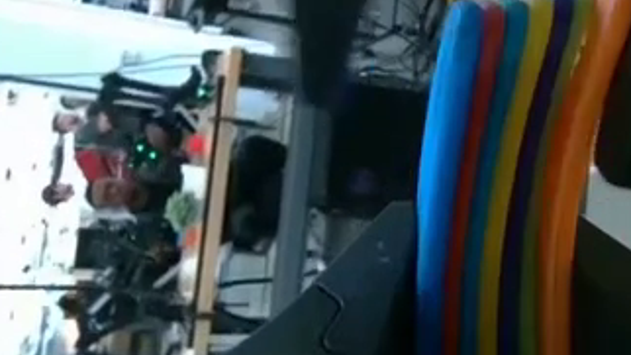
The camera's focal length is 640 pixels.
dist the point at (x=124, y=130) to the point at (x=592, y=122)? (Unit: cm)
312.5 cm
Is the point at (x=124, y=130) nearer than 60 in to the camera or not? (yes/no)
no
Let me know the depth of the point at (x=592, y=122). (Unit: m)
0.072 m
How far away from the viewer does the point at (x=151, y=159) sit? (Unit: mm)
2969 mm
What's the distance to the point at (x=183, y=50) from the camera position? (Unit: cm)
323.0 cm
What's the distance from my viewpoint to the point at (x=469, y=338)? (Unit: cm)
7.5 cm
